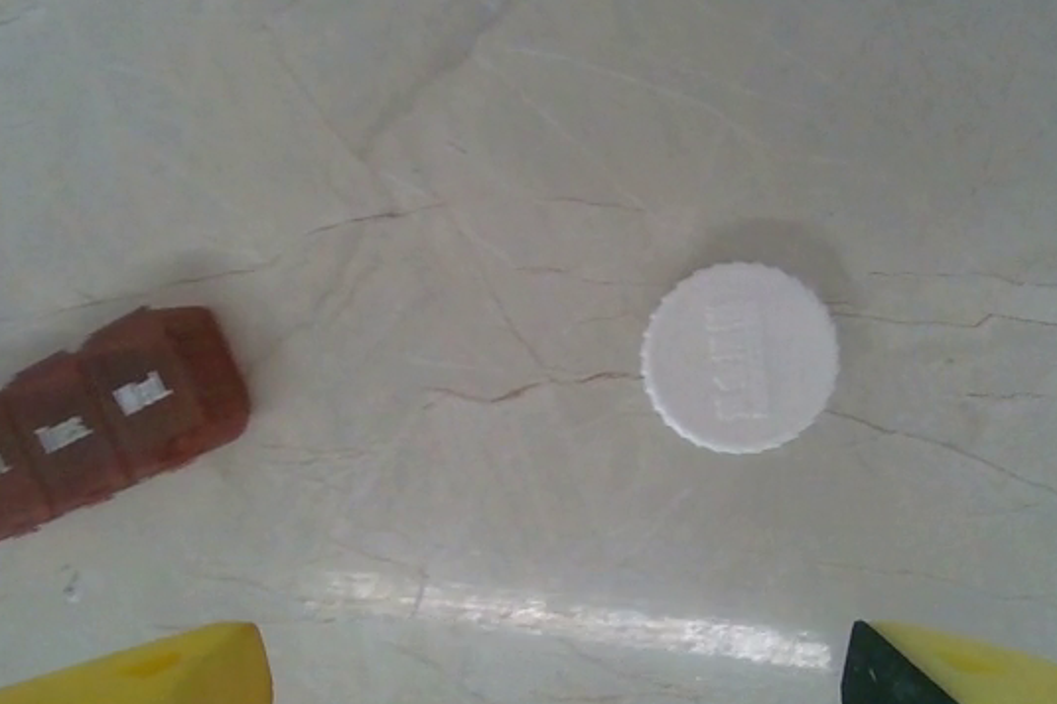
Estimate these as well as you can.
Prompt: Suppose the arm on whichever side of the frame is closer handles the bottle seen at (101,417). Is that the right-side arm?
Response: no

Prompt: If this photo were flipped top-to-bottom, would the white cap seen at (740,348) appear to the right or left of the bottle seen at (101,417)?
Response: right

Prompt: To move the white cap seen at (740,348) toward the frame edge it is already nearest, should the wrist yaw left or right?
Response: left

